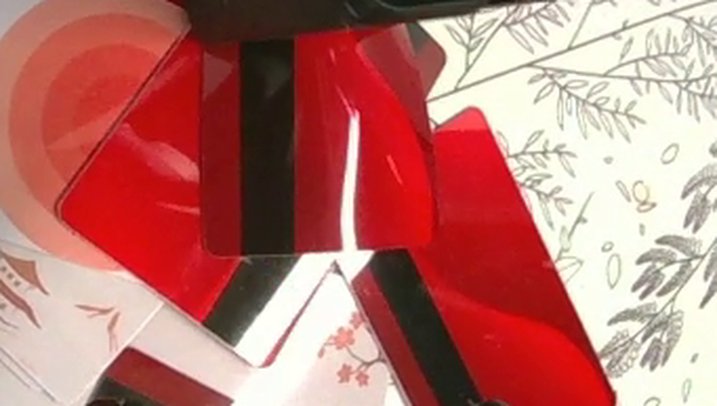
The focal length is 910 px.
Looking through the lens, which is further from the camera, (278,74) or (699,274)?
(699,274)

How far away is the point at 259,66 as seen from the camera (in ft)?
0.599

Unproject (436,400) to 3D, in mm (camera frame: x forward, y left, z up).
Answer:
(208, -17, -43)

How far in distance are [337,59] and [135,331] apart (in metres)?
0.068

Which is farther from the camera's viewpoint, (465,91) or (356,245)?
(465,91)

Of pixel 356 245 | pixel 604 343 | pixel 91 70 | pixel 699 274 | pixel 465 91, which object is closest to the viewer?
pixel 91 70

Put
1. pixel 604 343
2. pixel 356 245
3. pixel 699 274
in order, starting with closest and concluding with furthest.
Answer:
pixel 356 245, pixel 604 343, pixel 699 274

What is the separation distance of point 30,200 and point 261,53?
54 mm

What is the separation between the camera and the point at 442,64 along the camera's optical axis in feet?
0.706

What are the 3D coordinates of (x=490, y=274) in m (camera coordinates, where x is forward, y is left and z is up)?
(0.219, -0.030, -0.016)

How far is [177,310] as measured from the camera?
0.578 feet

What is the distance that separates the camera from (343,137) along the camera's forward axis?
0.193m

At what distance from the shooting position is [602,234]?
24.1 centimetres

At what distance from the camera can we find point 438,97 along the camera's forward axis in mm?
214

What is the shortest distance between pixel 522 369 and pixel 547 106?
2.55 inches

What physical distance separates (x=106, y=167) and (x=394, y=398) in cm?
8.1

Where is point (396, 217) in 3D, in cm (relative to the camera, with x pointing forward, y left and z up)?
(20.3, -0.8, -0.3)

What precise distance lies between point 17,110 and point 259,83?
0.048m

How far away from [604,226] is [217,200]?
0.110 metres

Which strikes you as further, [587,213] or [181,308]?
[587,213]

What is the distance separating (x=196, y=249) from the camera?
0.584 feet

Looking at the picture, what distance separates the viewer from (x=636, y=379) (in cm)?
24.5

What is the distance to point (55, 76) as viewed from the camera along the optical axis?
6.45 inches
